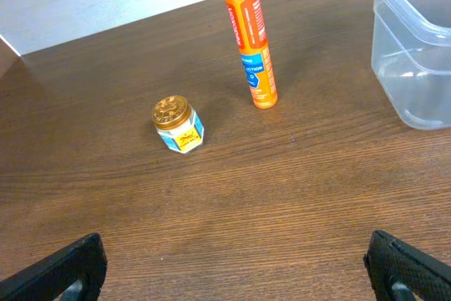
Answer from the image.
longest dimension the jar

Approximately 6.0 centimeters.

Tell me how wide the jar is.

Approximately 4.2 centimeters.

